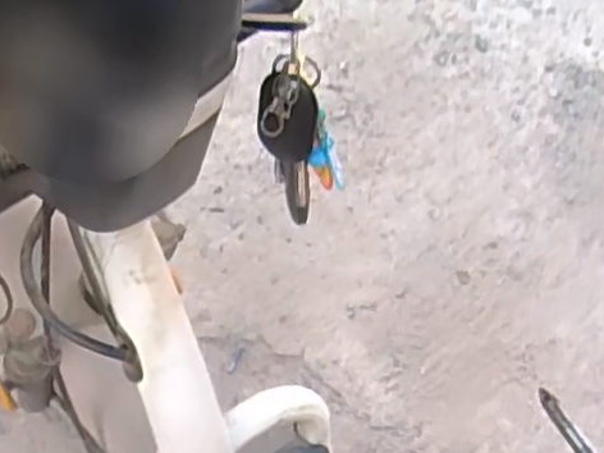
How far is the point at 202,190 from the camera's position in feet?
4.262

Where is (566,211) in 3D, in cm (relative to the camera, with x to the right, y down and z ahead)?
(42.1, -2.3, 130.8)

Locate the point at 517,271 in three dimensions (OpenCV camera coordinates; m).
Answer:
(0.324, 0.068, 1.233)

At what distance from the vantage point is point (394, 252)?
4.073 ft

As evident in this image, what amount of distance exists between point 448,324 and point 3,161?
0.880m

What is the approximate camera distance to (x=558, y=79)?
59.18 inches

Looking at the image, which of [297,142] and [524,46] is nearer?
[297,142]

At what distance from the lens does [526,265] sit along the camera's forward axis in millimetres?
1239

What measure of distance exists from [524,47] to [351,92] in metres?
0.361

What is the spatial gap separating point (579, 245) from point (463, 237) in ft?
0.581

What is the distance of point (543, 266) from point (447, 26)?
0.568m

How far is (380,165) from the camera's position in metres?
1.348

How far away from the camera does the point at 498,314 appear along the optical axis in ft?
3.880

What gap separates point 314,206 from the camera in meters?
1.299

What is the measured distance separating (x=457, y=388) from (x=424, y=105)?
1.790ft

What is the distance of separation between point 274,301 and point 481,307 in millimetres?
301

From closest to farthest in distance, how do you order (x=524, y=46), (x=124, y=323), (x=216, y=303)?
(x=124, y=323)
(x=216, y=303)
(x=524, y=46)

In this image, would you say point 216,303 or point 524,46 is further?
point 524,46

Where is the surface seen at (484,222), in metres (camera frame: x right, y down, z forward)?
(0.287, -0.007, 1.287)

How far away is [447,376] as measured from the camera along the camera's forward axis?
3.673 ft

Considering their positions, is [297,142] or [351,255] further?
[351,255]

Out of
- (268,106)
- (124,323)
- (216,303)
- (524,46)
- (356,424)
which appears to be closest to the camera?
(268,106)

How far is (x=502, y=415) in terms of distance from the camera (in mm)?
1088
